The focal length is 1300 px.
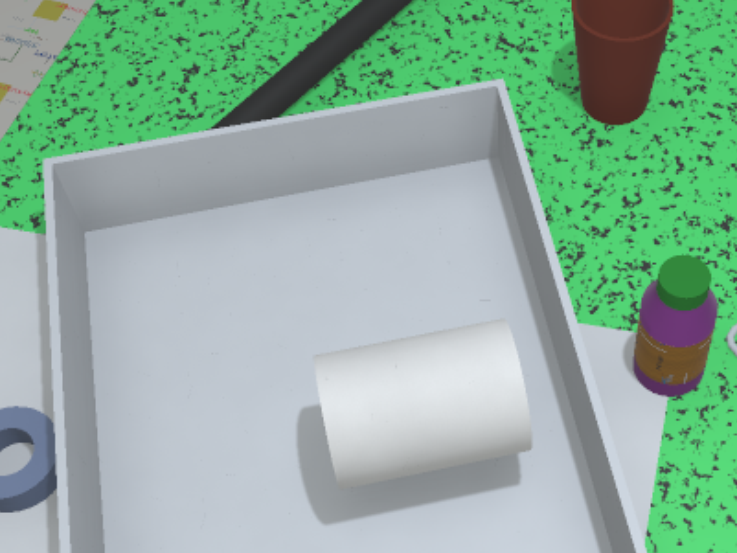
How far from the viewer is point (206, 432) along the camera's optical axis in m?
0.811

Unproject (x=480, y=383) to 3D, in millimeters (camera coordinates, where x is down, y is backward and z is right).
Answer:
(58, -704, 61)

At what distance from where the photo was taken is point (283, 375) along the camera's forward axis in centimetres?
82.9

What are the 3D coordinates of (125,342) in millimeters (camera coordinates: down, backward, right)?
(43, -856, -155)

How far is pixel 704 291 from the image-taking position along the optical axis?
71.8 cm

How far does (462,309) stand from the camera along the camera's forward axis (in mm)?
844

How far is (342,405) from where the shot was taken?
2.309 ft

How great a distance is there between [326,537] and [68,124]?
15.25 inches

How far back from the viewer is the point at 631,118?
3.021 ft

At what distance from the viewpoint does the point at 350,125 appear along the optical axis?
34.08 inches

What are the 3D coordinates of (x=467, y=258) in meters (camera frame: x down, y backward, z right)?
(-0.012, -0.867, 0.066)

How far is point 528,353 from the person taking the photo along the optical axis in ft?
2.690

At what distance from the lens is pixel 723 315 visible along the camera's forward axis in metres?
0.825
